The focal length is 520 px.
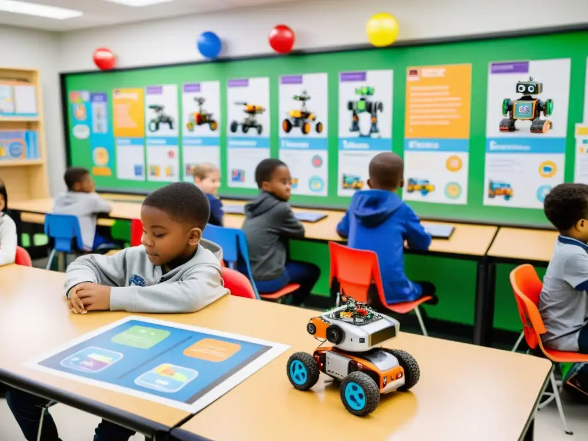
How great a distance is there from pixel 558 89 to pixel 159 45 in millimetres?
3475

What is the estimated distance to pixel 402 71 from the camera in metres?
3.75

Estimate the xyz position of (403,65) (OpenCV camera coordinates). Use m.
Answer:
(0.79, -1.11, 3.74)

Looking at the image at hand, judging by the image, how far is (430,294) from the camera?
9.48 ft

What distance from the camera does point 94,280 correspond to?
168 centimetres

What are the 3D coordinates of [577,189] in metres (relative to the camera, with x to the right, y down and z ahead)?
(1.22, -0.13, 2.24)

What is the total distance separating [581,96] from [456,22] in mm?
944

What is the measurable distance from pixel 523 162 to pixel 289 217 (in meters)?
1.62

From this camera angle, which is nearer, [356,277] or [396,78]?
[356,277]

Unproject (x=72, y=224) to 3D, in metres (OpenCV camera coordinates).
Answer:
(-1.66, 0.03, 3.88)

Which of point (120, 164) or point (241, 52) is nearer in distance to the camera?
point (241, 52)

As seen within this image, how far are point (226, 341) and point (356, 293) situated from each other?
1433mm

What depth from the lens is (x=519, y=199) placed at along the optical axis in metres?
3.47

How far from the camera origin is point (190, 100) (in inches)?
189

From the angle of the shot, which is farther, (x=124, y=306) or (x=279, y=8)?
(x=279, y=8)

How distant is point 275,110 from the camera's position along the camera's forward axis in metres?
4.36

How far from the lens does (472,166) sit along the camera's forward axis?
3604mm

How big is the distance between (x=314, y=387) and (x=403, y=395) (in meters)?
0.19

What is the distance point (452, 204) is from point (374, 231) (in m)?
1.20

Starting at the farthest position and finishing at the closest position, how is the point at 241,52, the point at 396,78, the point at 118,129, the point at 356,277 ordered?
1. the point at 118,129
2. the point at 241,52
3. the point at 396,78
4. the point at 356,277

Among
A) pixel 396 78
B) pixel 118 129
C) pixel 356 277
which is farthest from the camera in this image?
pixel 118 129

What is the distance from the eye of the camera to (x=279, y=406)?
105cm

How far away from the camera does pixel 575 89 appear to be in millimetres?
3215
